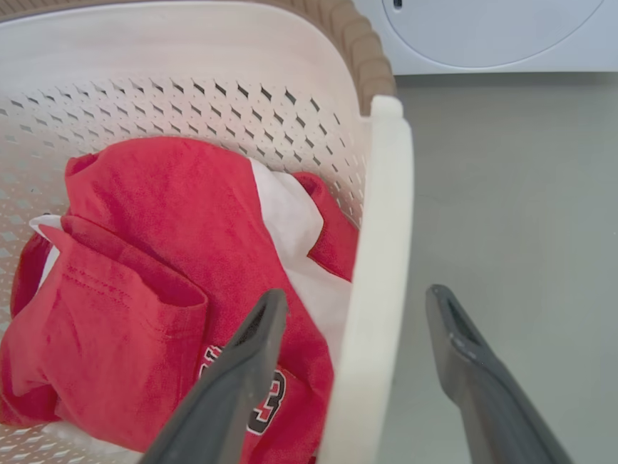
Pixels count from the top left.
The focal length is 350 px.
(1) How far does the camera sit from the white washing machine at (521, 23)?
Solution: 15 centimeters.
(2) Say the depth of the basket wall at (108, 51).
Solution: 16 centimeters.
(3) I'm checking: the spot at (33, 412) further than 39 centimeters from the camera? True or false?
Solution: False.
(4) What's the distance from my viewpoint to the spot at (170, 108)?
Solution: 19 centimeters.
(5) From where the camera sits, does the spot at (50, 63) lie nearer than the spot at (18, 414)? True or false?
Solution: True.
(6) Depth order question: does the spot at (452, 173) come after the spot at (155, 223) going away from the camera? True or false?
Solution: True.
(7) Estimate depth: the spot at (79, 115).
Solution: 21 centimeters.
